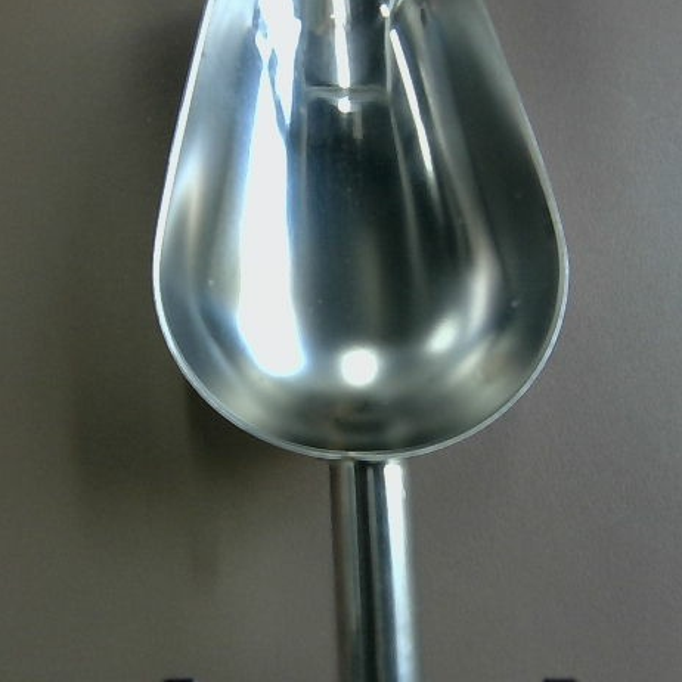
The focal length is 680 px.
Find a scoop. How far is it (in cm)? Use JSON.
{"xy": [362, 260], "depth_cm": 18.3}
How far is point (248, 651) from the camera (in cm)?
19.4
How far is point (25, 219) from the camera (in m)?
0.21
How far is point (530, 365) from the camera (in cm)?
16.6
